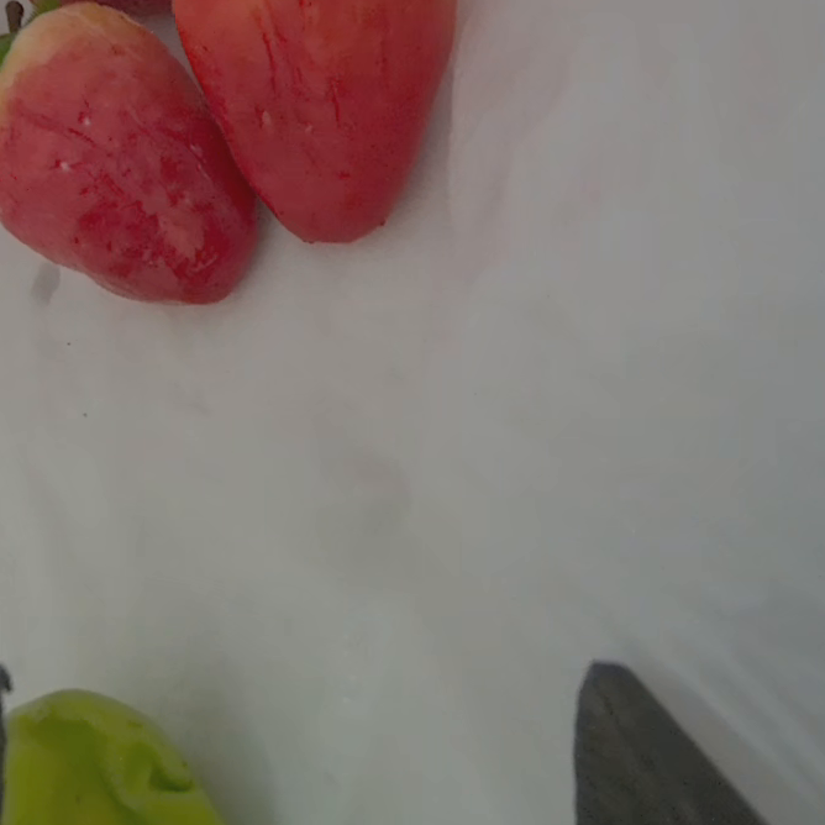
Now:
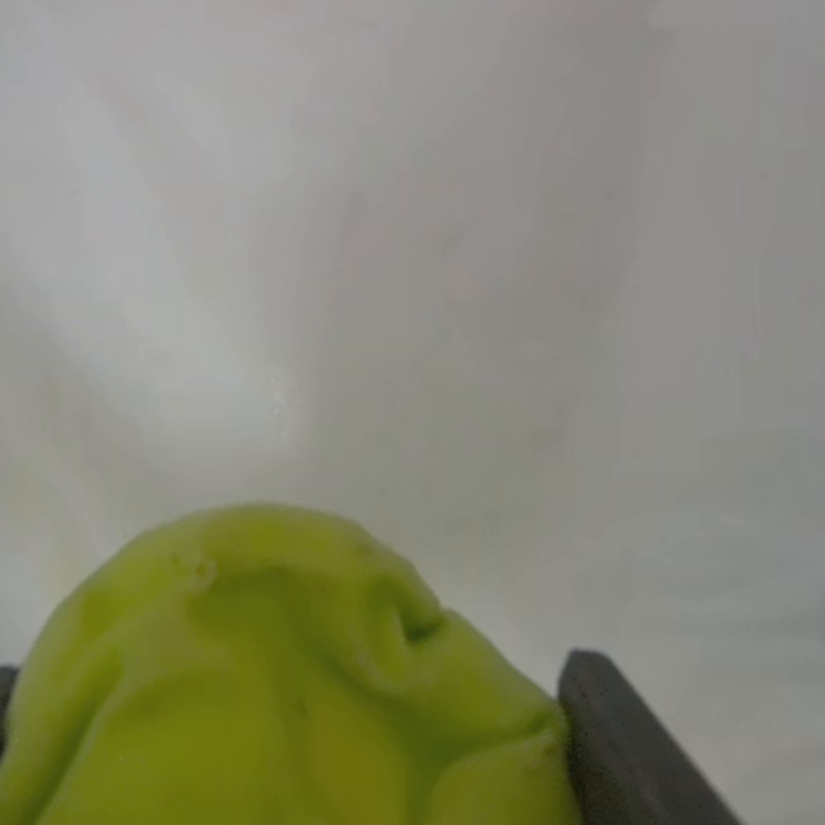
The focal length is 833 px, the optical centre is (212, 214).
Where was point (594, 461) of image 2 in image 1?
[319, 715]
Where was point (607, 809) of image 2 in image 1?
on the gripper
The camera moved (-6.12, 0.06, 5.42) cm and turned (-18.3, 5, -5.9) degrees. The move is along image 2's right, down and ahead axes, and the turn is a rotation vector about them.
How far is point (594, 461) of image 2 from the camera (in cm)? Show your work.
Same point in image 1: (319, 715)
Lens distortion: small, but non-square pixels can throw off triangulation
Depth ≈ 13.1 cm
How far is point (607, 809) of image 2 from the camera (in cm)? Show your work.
Same point in image 1: it moves with the camera, so can't triangulate
Depth ≈ 7.5 cm
